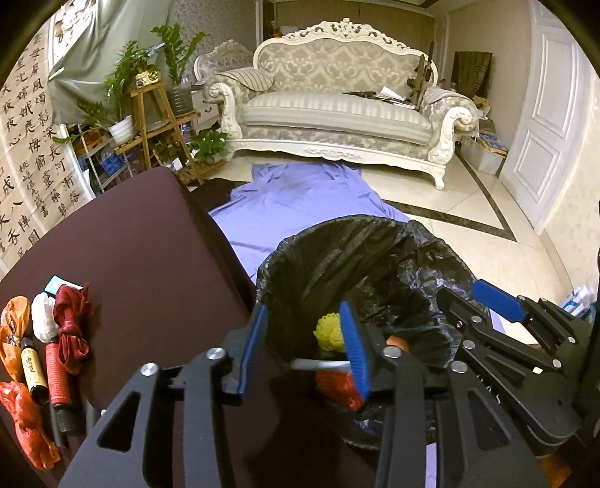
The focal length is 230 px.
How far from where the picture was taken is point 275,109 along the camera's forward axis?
4.056ft

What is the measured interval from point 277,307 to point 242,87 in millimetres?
1595

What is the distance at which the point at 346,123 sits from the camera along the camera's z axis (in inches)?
47.83

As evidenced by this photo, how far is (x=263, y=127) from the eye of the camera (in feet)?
4.48

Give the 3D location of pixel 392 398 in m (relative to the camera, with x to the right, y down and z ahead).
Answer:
(0.029, 0.048, 0.061)

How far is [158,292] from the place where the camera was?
14.2 centimetres

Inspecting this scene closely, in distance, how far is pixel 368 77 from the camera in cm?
140.3

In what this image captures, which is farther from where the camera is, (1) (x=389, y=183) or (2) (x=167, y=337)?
(1) (x=389, y=183)

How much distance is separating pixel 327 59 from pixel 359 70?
0.28 m

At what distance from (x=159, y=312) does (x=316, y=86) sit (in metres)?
2.01

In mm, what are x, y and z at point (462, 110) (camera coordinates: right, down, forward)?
(975, -874, 946)

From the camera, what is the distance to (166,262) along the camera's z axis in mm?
160

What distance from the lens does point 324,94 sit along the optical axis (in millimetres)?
1274

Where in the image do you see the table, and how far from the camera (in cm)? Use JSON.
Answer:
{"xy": [150, 244], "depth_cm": 17.4}

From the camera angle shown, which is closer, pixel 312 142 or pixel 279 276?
pixel 279 276

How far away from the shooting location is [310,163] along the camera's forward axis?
1510 mm

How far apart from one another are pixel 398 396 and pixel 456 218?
1475 mm

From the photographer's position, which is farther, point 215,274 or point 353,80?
point 353,80
